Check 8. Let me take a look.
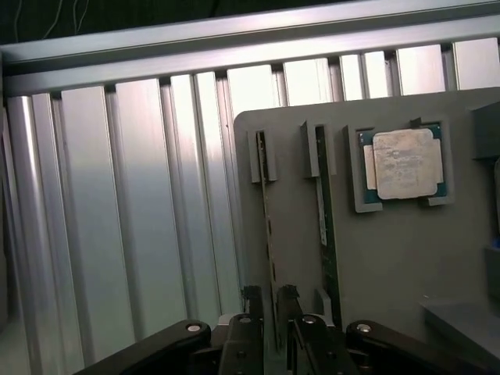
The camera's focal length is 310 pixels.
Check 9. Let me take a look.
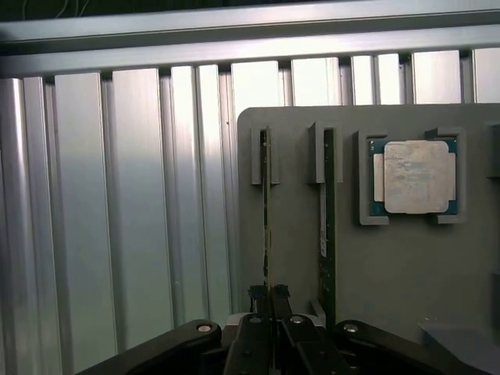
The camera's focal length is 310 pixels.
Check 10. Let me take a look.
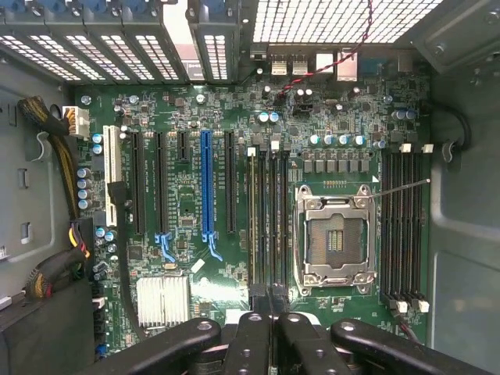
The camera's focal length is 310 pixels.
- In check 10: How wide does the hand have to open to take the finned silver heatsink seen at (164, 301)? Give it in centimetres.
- 4.6 cm, roughly.
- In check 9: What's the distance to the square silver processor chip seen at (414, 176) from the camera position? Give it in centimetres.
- The camera is 18.0 cm from the square silver processor chip seen at (414, 176).
